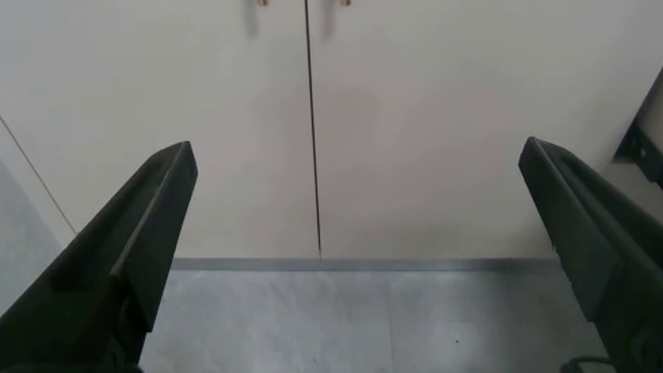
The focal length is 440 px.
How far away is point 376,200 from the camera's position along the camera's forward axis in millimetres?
666

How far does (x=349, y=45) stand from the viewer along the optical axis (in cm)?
47.9

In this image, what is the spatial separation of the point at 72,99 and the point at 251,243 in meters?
0.349

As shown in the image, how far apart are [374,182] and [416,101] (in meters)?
0.150

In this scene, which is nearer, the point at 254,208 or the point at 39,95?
the point at 39,95

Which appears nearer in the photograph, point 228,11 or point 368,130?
point 228,11

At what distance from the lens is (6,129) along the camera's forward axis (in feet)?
1.865

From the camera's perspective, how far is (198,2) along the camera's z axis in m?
0.444

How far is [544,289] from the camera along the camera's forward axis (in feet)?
2.813

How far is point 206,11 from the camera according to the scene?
0.451m

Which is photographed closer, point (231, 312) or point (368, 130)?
point (368, 130)

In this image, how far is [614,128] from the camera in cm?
56.1

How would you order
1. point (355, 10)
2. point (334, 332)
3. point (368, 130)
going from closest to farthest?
point (355, 10) < point (368, 130) < point (334, 332)

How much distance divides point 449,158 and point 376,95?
0.485ft

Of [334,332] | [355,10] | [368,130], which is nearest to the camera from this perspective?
[355,10]

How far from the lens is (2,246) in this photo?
61.9 cm

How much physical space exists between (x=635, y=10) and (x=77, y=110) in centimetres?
65.3

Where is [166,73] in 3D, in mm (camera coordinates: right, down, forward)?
(-195, -132, 507)

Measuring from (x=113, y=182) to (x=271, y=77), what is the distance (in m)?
0.309

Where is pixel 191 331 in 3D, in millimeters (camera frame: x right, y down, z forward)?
(-260, 269, 814)

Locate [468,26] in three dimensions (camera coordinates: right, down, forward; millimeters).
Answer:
(146, -171, 463)

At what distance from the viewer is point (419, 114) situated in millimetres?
548

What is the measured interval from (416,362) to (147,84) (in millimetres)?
614
